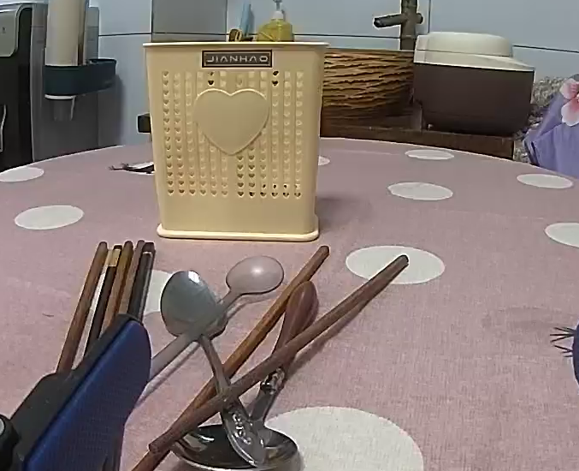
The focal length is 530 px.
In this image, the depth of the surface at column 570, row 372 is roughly 23.7 centimeters.
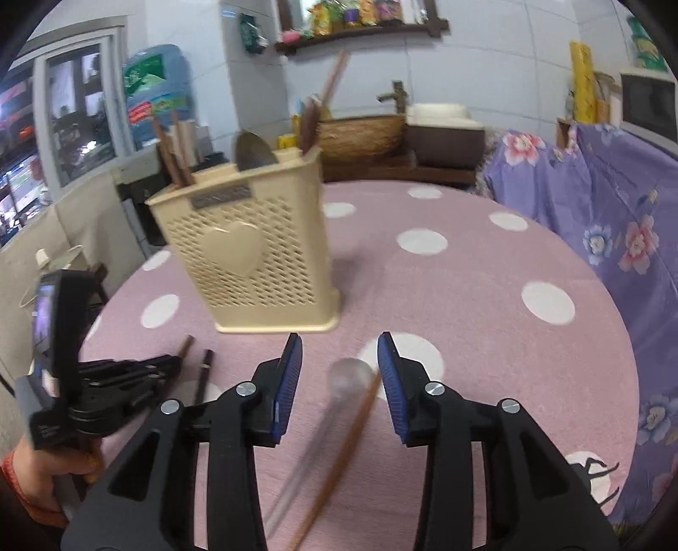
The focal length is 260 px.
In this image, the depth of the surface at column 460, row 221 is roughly 38.6 centimeters.
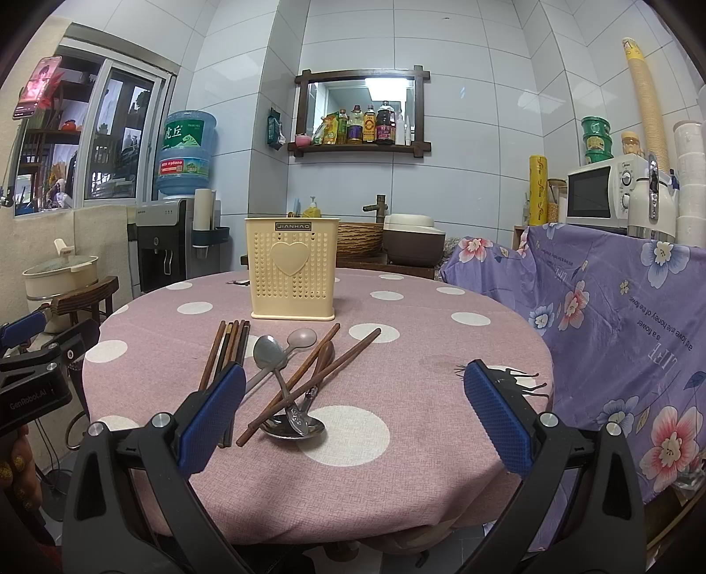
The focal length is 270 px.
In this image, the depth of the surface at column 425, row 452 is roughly 16.2 centimeters.
